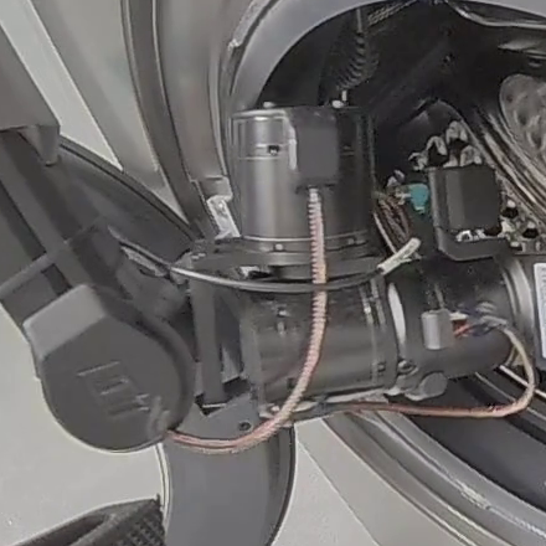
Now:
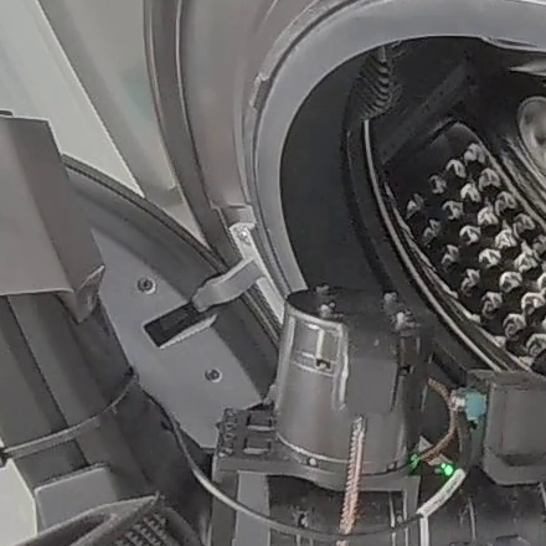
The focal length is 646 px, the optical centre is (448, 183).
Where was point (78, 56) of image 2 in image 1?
[57, 29]
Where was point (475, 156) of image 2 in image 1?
[457, 134]
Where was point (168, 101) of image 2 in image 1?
[145, 72]
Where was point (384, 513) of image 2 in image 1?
moved
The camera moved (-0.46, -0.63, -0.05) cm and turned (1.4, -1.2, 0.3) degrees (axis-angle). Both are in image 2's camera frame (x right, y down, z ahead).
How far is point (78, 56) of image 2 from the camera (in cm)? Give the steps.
Same point in image 1: (57, 29)
Lens distortion: too large to triangulate
Depth by eye: about 37.1 cm
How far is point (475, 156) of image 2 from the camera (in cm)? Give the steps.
Same point in image 1: (457, 134)
Lens distortion: small
Corrected for the turn = (457, 134) rotated by (-1.4, 1.2, -0.3) degrees = (470, 150)
Shift in y = 150 - 156 = -6 px, too small to triangulate
Depth by eye: about 60.9 cm
